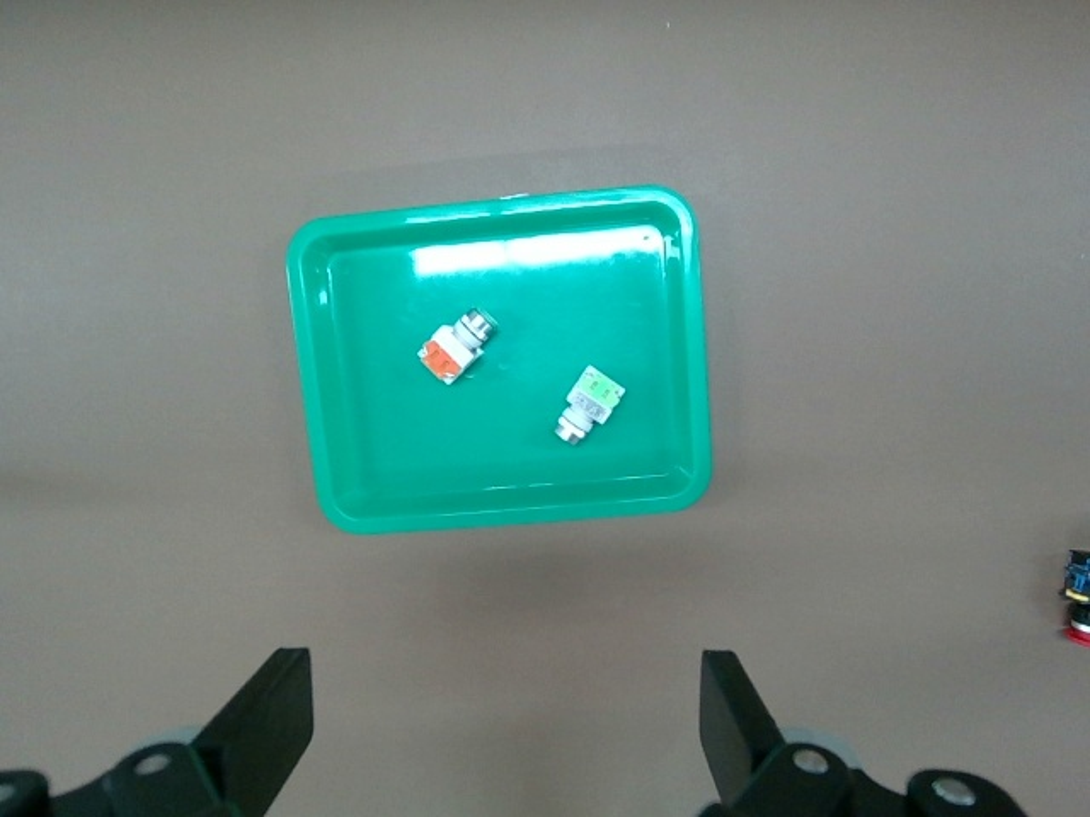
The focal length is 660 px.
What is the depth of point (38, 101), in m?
0.549
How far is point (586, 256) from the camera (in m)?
0.553
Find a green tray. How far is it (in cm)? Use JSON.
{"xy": [501, 496], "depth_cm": 57.1}
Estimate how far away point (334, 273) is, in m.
0.559
